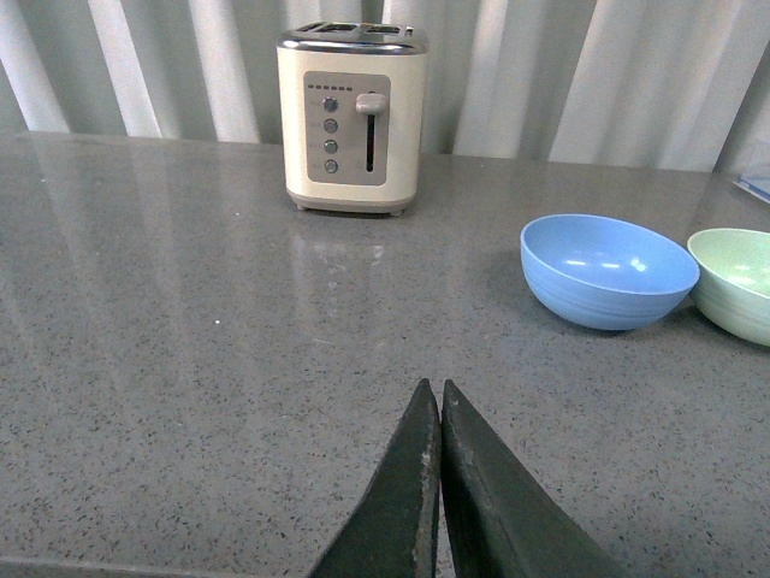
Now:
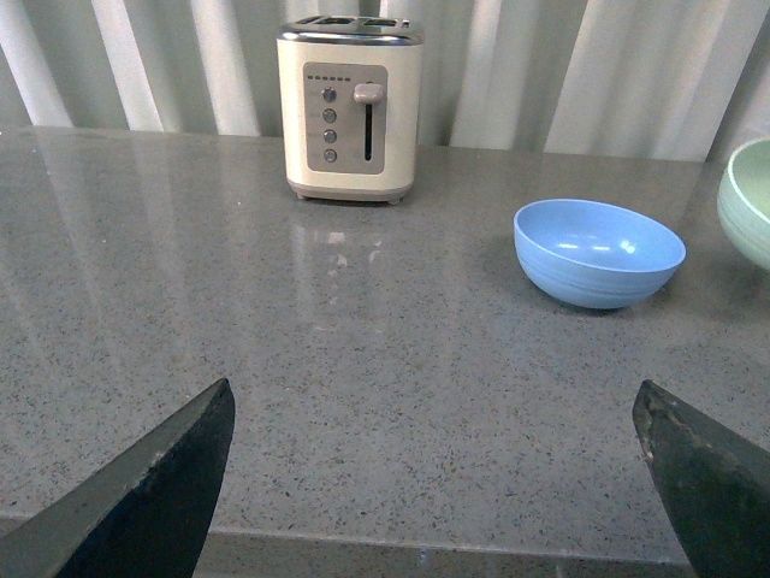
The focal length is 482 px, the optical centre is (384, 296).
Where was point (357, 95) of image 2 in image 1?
[359, 105]
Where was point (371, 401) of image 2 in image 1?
[371, 431]
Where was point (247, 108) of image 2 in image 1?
[247, 115]
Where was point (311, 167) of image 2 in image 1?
[311, 178]
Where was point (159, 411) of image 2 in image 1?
[149, 440]
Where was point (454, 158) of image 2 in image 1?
[457, 167]
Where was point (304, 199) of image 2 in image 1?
[304, 210]
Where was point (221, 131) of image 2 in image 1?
[220, 138]
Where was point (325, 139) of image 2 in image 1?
[326, 149]
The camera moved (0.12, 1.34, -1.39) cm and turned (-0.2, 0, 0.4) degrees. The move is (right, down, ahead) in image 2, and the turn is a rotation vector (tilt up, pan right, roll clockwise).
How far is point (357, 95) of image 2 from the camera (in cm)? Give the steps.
Match in image 1: (359, 105)
Lens distortion: small
With the camera's turn undone = (359, 105) rotated by (0.2, 0, -0.4) degrees = (358, 103)
Shift in y = 103 - 95 = 8 px, too small to triangulate
Depth by eye ~ 47.2 cm
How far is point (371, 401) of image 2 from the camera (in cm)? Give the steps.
Match in image 1: (371, 431)
Lens distortion: small
With the camera's turn undone = (371, 431) rotated by (0.2, 0, -0.4) degrees = (372, 429)
Shift in y = 429 - 401 = 28 px
Pixels from centre = 429 - 296 = 133 px
Depth = (focal length * move down - pixels from centre * move ahead) / shift = (482 * 1.34 - 133 * (-1.39)) / 28 = (645.88 - (-184.87)) / 28 = 830.75 / 28 = 29.7 cm
